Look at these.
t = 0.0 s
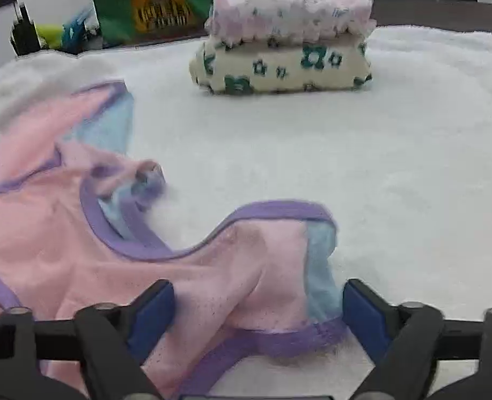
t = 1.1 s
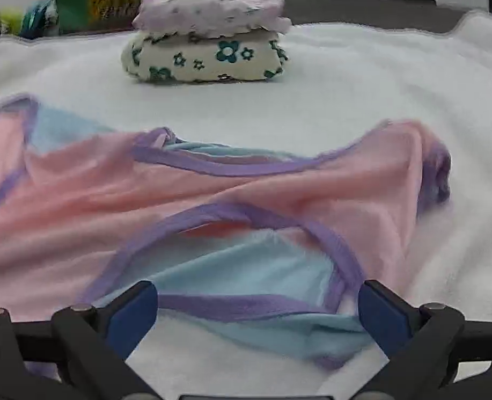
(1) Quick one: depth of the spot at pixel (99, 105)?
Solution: 41.0 centimeters.
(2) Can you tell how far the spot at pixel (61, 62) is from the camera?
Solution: 57.6 centimeters.
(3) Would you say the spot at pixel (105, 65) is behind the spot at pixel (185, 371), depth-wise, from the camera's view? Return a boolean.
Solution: True
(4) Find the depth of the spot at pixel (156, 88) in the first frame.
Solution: 47.3 centimeters.
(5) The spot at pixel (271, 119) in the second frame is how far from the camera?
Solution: 34.4 centimeters.
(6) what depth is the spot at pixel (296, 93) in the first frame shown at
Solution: 38.6 centimeters.
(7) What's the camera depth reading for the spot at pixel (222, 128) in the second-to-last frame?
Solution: 34.7 centimeters.
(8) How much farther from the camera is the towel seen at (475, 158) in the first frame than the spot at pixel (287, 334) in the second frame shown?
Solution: 9.0 centimeters.
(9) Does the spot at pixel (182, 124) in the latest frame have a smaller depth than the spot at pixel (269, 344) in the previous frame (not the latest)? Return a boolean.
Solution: False
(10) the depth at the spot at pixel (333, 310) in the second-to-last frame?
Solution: 14.7 centimeters.
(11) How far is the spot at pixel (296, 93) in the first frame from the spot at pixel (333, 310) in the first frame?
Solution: 28.2 centimeters.
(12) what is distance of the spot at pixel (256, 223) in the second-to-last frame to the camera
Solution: 17.7 centimeters.
